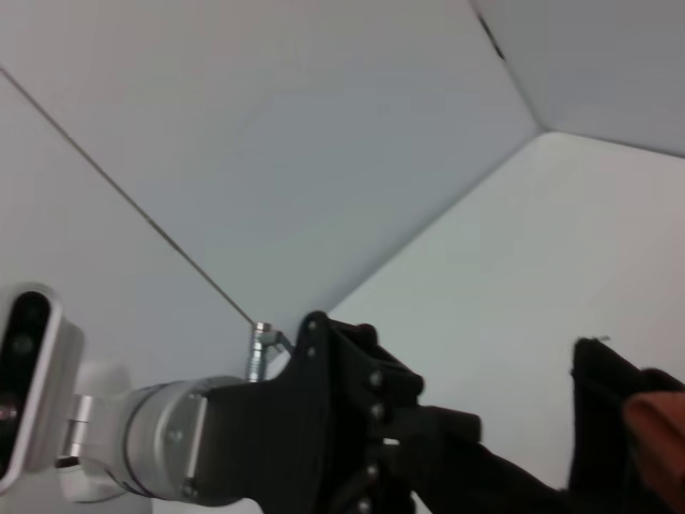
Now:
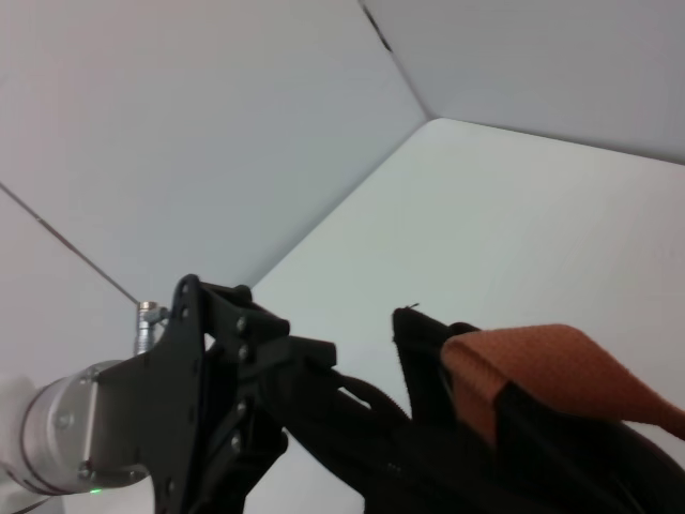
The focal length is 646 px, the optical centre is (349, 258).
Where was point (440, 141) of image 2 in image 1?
[552, 155]
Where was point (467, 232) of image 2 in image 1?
[579, 254]
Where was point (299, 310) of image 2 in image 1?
[393, 323]
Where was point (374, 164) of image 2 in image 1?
[478, 176]
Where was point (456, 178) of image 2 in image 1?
[569, 194]
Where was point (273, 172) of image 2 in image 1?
[374, 182]
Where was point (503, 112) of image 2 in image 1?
[626, 126]
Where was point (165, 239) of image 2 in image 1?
[265, 244]
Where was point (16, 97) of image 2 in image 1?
[134, 102]
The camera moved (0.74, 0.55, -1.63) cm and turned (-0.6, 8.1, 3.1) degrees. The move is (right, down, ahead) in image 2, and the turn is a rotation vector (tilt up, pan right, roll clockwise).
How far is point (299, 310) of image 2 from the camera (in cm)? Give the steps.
Same point in image 1: (393, 323)
Lens distortion: small
Corrected for the turn = (393, 323) rotated by (0.6, -8.1, -3.1) degrees = (305, 316)
Parallax in x = 305 - 299 = 6 px, too small to triangulate
Estimated depth ≈ 66.4 cm
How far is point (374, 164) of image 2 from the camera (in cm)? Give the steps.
Same point in image 1: (478, 176)
Lens distortion: small
Corrected for the turn = (478, 176) rotated by (0.6, -8.1, -3.1) degrees = (380, 166)
Parallax in x = 380 - 374 = 6 px, too small to triangulate
Estimated depth ≈ 80.4 cm
